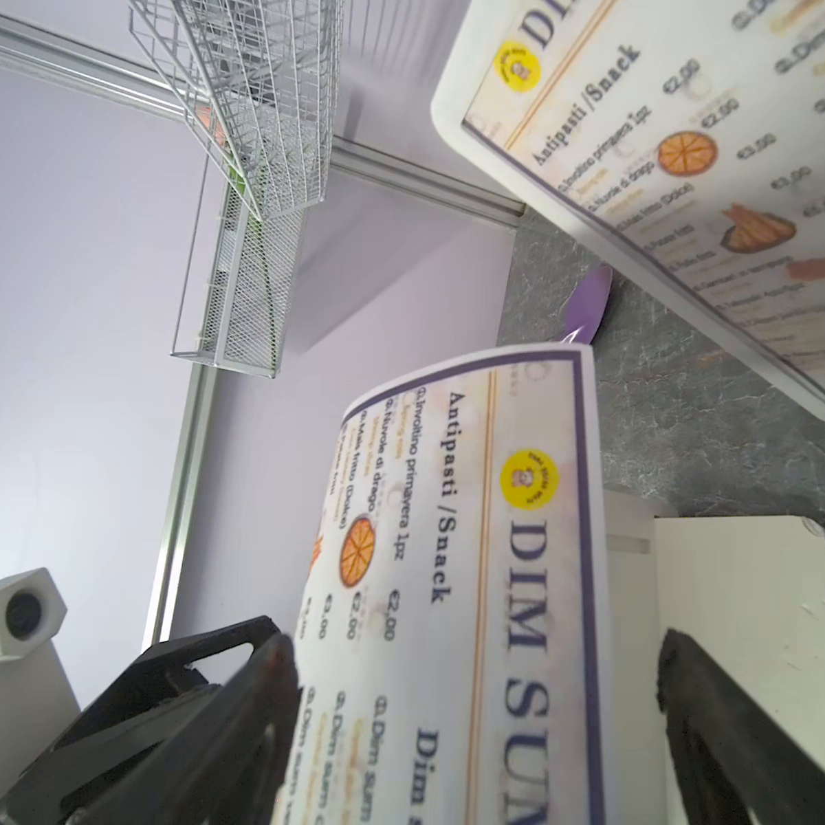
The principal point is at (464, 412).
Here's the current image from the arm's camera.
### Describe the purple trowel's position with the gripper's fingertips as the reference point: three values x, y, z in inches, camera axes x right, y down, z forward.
(4.1, -5.2, 13.7)

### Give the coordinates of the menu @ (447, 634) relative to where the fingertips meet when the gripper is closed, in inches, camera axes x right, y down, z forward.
(-0.3, 0.0, 0.4)

